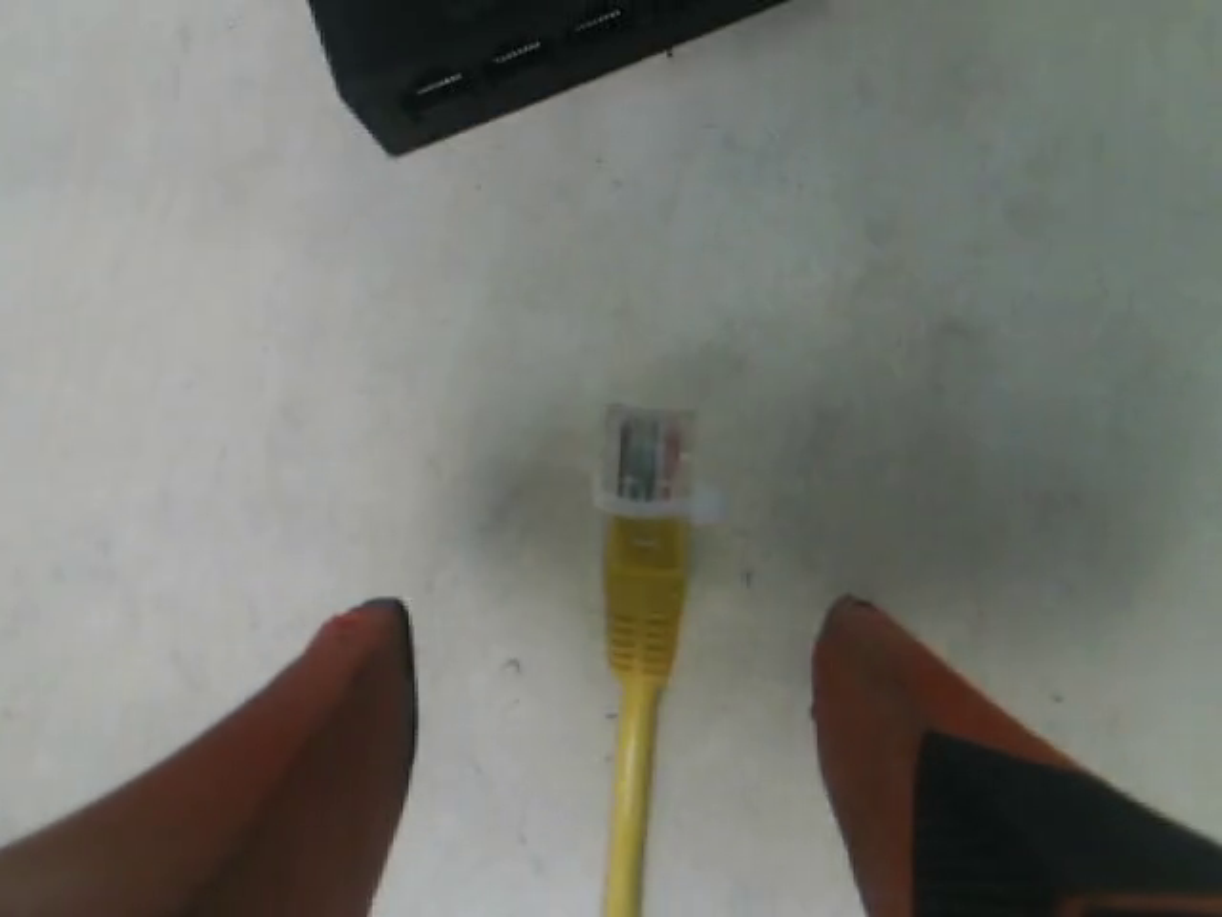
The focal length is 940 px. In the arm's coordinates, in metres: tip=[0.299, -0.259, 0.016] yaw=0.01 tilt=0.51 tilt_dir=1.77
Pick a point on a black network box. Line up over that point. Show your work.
Black network box: at (426, 71)
Spot straight below the gripper: (629, 655)
Gap right in the picture ≈ -0.031 m
Gap up in the picture ≈ 0.087 m
Picture right, in the arm's axes = (cos(yaw), sin(yaw)) = (cos(0.01), sin(0.01)) = (1.000, 0.010)
Picture up, in the arm's axes = (-sin(yaw), cos(yaw)) = (-0.010, 1.000)
Move = gap right × picture right + gap up × picture up = -0.031 × (1.000, 0.010) + 0.087 × (-0.010, 1.000) = (-0.032, 0.087) m
New position = tip + move = (0.299, -0.259) + (-0.032, 0.087) = (0.267, -0.172) m
Distance to move = √((-0.032)² + 0.087²) = 0.093 m
Lined up before the move (within 0.02 m)? 0.093 ≥ 0.02, so no
